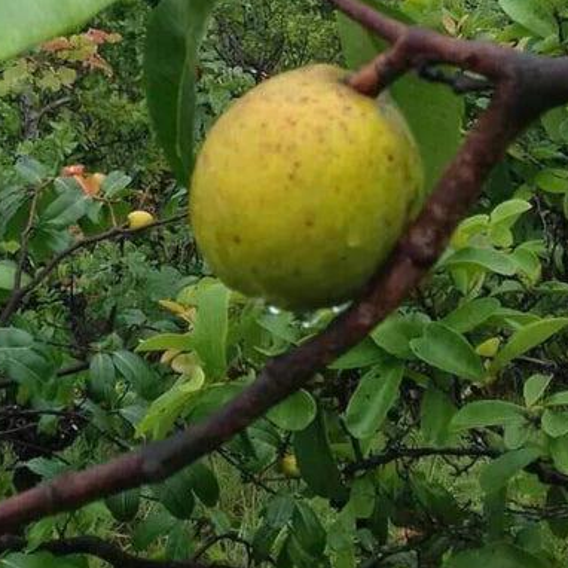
(1) In this picture, how far from the camera is the leaf at (183, 55)?
Options: 4 in | 8 in | 17 in
Solution: 17 in
(2) Where along the depth axis is pixel (301, 116), counting from the camera?
Options: 23 in | 14 in | 35 in | 55 in
Solution: 14 in
(3) Quick check: how far is pixel (492, 139) from the leaf at (183, 55)?
Options: 5 in | 3 in
Solution: 5 in
(4) What's the depth to the yellow fruit at (304, 189)?
Options: 14 in | 20 in
Solution: 14 in
(5) What's the distance to pixel (421, 52) from the camera position?
Options: 14 in | 9 in
Solution: 14 in
